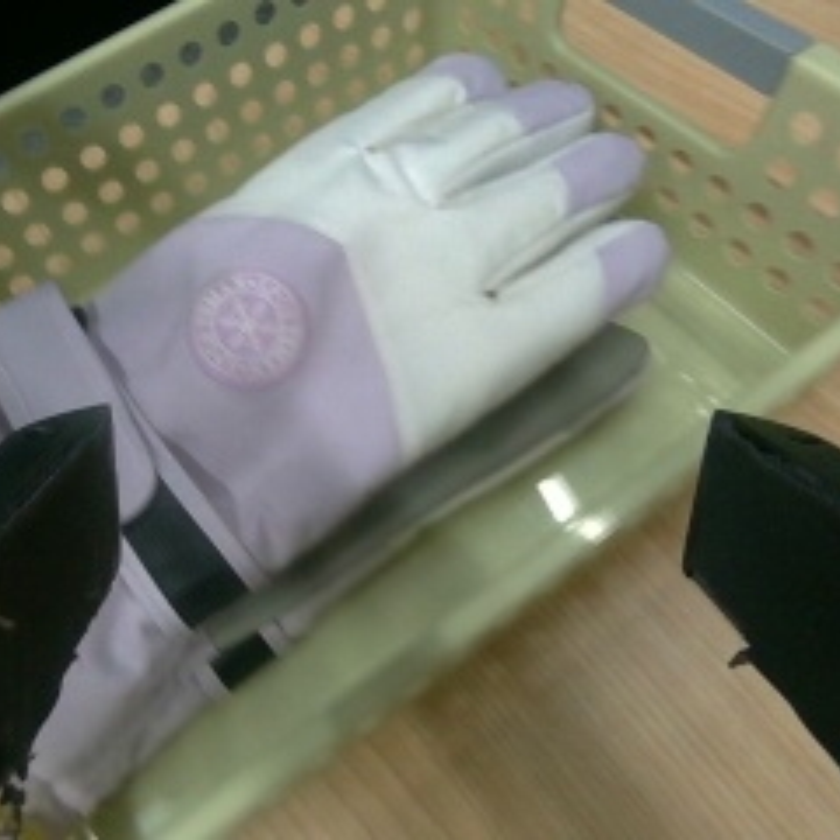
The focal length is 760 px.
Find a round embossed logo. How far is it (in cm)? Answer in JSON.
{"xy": [250, 327], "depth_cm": 18.7}
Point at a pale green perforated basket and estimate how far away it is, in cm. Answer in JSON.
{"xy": [820, 218], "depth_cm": 20.8}
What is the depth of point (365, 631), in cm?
21.8
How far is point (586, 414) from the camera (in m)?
0.224
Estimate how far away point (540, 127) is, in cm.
22.4
